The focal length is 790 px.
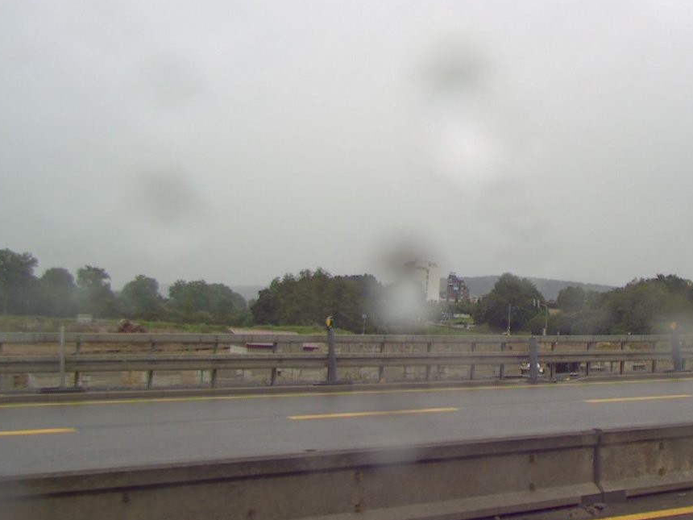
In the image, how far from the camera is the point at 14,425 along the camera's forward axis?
10.7m

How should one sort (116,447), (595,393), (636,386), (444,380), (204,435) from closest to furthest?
(116,447) → (204,435) → (595,393) → (636,386) → (444,380)

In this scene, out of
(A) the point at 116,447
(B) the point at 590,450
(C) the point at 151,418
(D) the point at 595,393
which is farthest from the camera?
(D) the point at 595,393

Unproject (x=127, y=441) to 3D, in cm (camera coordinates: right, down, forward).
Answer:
(-242, 197, 922)

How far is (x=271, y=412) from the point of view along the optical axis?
11.8m

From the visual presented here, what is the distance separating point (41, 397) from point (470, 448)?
10.7 metres

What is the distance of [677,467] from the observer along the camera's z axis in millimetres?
6634

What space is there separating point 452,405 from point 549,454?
6.83 m

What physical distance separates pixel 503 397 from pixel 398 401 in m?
1.87

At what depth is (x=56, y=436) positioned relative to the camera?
9.70 m

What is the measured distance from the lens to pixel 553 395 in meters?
14.1

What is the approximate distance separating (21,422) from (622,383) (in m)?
11.8

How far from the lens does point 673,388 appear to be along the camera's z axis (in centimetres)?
1577

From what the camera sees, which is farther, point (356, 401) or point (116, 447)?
point (356, 401)

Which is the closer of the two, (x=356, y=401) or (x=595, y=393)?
(x=356, y=401)

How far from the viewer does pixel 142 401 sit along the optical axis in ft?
44.0

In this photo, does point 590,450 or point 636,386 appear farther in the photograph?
point 636,386

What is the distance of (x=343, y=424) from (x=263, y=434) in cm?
129

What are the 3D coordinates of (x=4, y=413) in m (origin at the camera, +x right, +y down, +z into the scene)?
(-4.84, 2.13, 12.06)

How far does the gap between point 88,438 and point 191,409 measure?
2841 millimetres

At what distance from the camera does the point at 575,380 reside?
57.4ft

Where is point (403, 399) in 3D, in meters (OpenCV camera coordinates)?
(0.99, 2.32, 13.67)

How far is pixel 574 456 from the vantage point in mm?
6225
